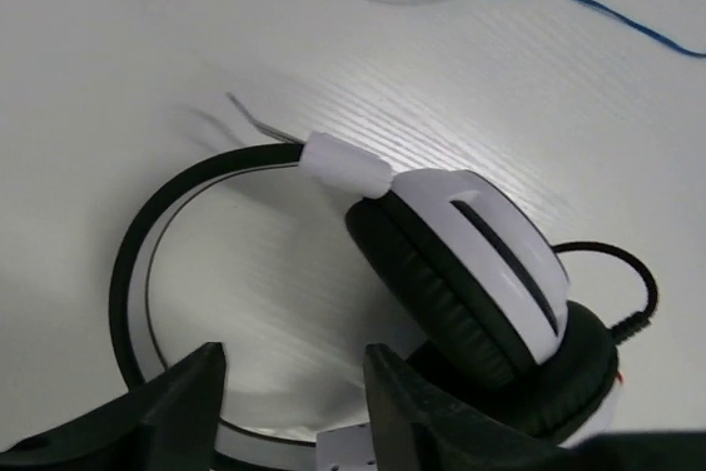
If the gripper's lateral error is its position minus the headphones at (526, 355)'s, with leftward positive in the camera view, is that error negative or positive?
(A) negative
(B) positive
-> B
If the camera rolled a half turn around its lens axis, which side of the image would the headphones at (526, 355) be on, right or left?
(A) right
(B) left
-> B
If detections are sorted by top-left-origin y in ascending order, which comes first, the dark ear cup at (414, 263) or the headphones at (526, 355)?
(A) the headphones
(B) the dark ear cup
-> B
